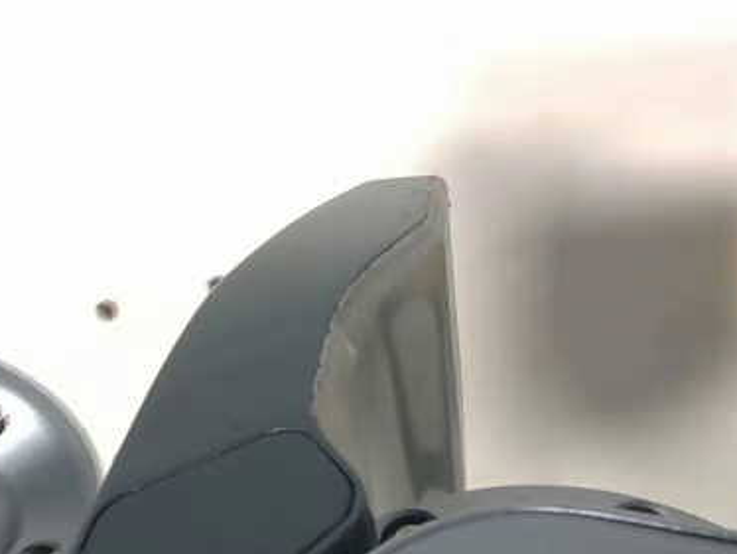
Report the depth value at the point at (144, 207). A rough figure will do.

That's 11 inches.

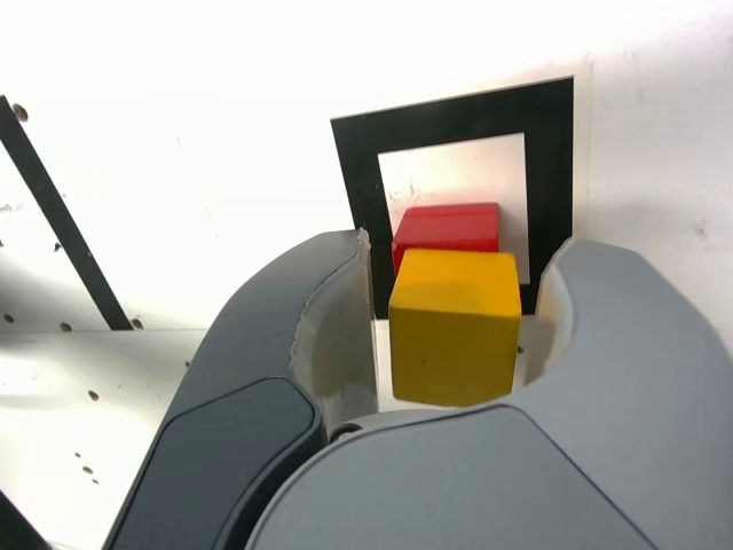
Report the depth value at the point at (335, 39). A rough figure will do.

That's 7 inches.

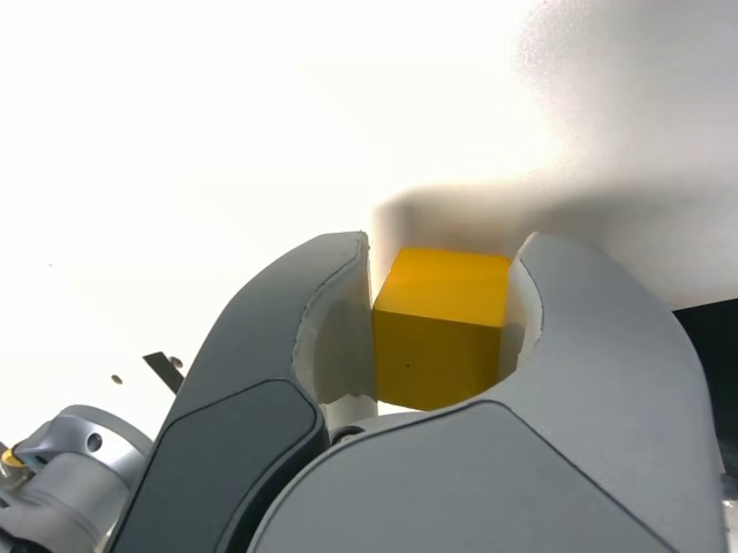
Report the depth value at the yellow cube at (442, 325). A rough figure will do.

That's 5 inches.

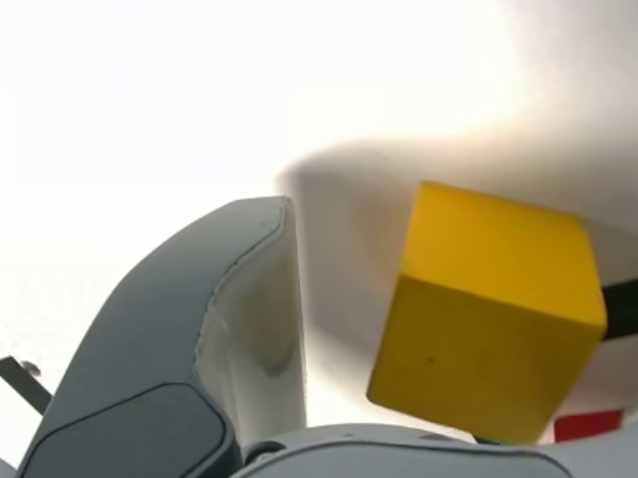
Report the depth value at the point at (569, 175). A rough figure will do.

That's 5 inches.

